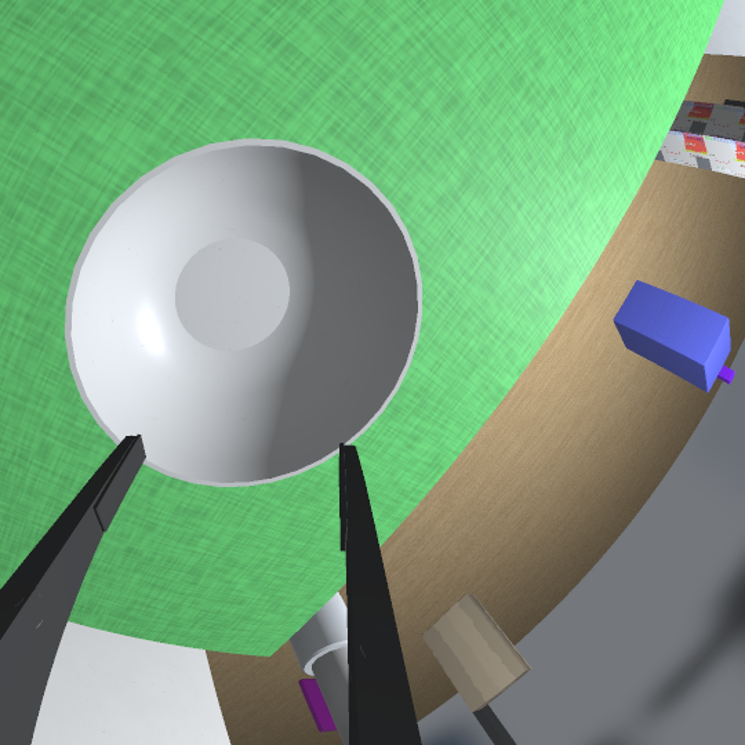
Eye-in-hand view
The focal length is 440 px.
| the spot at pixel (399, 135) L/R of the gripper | right |
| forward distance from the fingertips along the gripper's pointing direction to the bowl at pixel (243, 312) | 13.8 cm |
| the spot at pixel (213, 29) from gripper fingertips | 22.5 cm |
